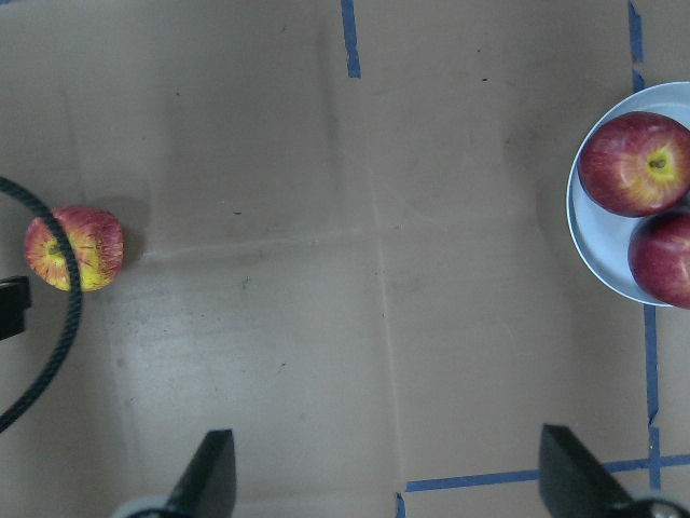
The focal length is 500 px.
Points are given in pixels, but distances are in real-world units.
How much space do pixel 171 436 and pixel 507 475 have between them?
1.017ft

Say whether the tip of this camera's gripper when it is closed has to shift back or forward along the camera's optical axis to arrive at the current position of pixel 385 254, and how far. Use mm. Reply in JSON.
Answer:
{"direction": "forward", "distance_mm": 276}

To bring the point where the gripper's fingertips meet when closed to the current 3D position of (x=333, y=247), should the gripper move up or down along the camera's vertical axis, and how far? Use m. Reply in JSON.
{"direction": "up", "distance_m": 0.067}

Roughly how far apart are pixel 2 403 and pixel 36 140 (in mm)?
242

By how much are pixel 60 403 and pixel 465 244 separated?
39.4 centimetres

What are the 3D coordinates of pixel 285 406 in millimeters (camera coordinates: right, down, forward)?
(-60, 137, 453)

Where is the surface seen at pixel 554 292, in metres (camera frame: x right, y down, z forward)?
(0.178, 0.033, 0.436)

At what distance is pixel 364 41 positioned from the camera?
1.364 ft

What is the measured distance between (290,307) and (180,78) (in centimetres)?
21.7

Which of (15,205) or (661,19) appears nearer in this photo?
(661,19)

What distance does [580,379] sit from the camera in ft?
1.46

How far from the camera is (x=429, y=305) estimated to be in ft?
1.44

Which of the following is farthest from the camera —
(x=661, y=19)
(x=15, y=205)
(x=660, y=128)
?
(x=15, y=205)

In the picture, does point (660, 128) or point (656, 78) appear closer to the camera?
point (660, 128)

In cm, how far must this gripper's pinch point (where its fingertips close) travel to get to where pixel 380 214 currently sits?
28.9

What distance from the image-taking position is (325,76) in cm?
42.0

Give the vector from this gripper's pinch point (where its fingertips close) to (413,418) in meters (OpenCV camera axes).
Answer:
(0.045, 0.087, 0.292)

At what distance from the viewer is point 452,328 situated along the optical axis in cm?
44.2

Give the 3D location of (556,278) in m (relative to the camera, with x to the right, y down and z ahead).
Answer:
(0.179, 0.020, 0.435)

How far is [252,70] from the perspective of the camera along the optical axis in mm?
420

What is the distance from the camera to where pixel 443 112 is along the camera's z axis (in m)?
0.42

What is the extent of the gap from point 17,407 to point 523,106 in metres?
0.52

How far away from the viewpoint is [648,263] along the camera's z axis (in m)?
0.39

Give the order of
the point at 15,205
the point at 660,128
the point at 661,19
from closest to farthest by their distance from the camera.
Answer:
the point at 660,128
the point at 661,19
the point at 15,205

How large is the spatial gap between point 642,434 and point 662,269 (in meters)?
0.17

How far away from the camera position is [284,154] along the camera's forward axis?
1.403 ft

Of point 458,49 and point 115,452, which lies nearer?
point 458,49
